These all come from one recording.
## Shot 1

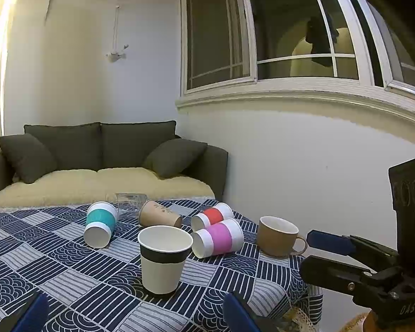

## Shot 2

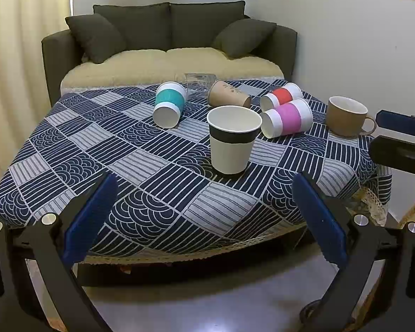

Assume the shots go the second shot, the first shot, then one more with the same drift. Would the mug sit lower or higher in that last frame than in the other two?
lower
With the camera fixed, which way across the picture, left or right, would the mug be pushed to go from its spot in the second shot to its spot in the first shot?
left
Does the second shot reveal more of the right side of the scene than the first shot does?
no
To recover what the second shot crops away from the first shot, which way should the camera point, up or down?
up
